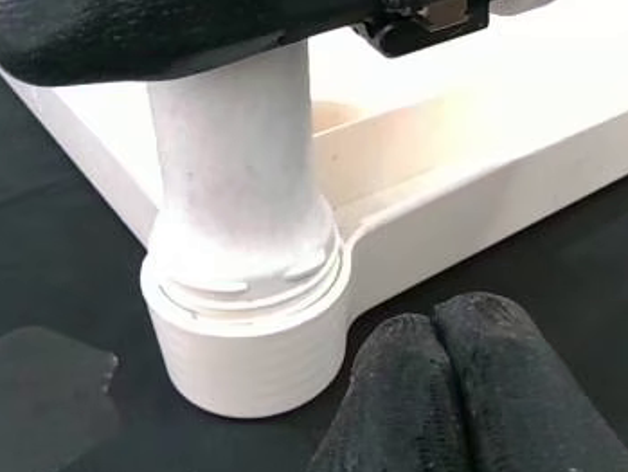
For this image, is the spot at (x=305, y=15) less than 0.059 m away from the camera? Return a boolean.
false

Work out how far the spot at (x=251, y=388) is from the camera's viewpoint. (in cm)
around 17.1 cm

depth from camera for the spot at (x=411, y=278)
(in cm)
around 20.8 cm

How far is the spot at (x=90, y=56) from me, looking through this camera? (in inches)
around 4.2 in

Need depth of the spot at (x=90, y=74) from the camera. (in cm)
around 10.8 cm

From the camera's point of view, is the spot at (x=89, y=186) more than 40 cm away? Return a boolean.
false

